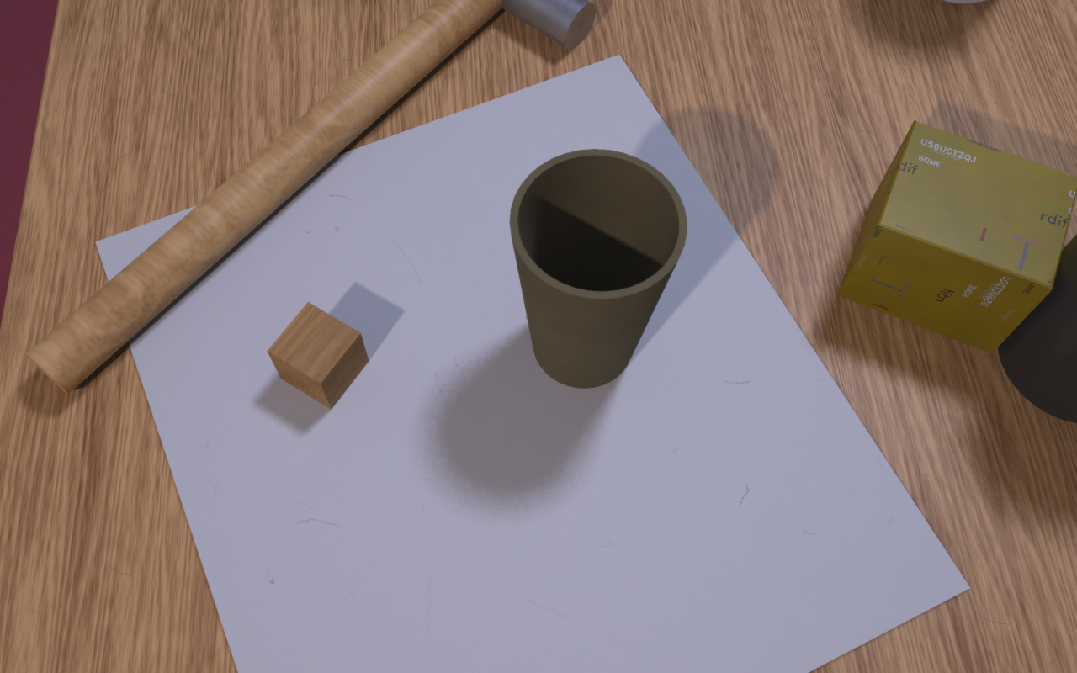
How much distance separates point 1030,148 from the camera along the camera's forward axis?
528mm

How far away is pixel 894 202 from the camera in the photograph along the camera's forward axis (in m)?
0.436

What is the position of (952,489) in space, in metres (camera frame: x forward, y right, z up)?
(0.444, 0.179, -0.066)

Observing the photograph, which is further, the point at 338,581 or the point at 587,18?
the point at 587,18

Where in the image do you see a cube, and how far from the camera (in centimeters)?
(319,355), 43.4 centimeters

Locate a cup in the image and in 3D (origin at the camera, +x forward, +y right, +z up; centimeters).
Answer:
[593, 247], at (44.3, 2.4, 3.8)

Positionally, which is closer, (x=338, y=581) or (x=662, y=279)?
(x=662, y=279)

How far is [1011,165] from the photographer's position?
1.464 feet

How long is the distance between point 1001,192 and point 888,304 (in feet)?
0.225

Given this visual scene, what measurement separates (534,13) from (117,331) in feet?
0.862

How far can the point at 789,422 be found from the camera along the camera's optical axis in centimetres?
45.5

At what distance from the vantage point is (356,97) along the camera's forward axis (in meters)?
0.504

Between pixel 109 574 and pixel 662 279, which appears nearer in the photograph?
pixel 662 279

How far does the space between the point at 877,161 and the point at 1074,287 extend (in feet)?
0.454

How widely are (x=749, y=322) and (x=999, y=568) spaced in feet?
0.485

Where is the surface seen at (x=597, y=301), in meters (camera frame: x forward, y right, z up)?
(0.369, 0.021, 0.013)

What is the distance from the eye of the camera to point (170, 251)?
1.512 feet

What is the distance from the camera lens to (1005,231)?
0.431m

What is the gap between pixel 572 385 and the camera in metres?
0.459
